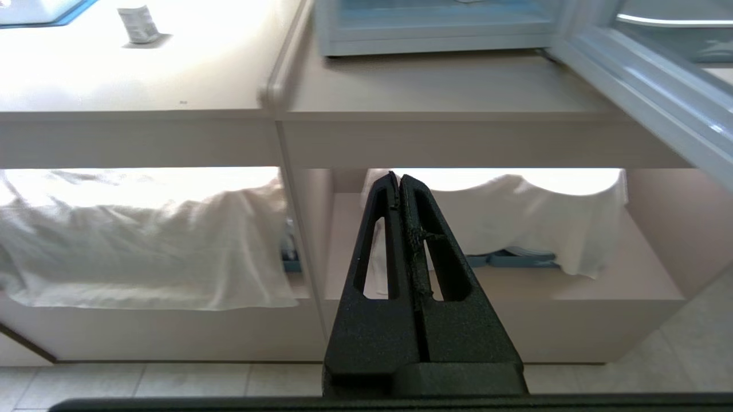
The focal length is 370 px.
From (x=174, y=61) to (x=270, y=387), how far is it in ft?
3.030

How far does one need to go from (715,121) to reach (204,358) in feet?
4.091

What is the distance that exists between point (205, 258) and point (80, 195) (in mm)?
317

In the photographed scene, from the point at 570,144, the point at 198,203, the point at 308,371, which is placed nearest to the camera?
the point at 570,144

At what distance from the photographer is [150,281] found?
865 millimetres

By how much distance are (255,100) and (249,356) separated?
0.867 meters

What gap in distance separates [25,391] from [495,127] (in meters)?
1.493

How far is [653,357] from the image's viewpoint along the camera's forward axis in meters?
1.150

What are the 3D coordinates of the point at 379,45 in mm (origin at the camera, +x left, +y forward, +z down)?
(-17, 549, -238)

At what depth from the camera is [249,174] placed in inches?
31.58

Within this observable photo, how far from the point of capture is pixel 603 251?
0.842 metres

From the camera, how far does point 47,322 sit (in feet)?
3.091

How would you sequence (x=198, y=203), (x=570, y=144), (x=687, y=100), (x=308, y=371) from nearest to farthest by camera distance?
(x=687, y=100) → (x=570, y=144) → (x=198, y=203) → (x=308, y=371)

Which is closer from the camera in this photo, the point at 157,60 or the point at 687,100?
the point at 687,100

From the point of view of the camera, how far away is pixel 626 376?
1.115 metres

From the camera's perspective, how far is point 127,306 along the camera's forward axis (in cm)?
85.7

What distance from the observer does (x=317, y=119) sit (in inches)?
19.20

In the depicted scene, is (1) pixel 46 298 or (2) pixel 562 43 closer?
(2) pixel 562 43

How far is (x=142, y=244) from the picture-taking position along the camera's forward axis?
0.830 meters

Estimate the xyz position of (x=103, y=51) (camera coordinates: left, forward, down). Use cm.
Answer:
(43.8, 61.2, -25.7)

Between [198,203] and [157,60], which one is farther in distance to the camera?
[198,203]

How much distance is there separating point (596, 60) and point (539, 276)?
22.02 inches

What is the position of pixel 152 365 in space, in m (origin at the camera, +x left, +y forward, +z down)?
(0.669, 1.141, 0.495)
